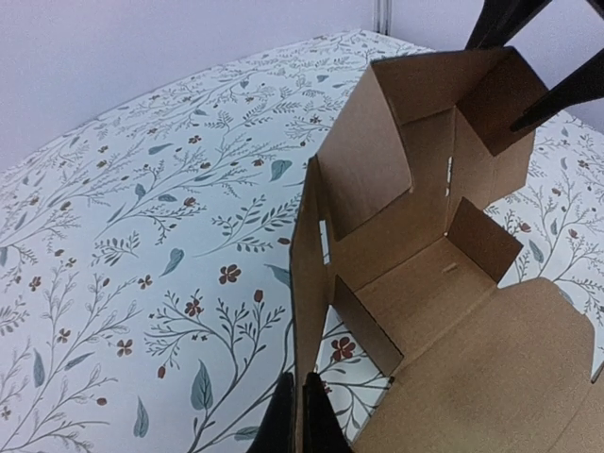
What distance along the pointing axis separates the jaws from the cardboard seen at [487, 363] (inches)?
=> 1.9 inches.
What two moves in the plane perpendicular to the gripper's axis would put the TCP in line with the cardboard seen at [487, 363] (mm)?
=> It's 113 millimeters to the right and 58 millimeters down.
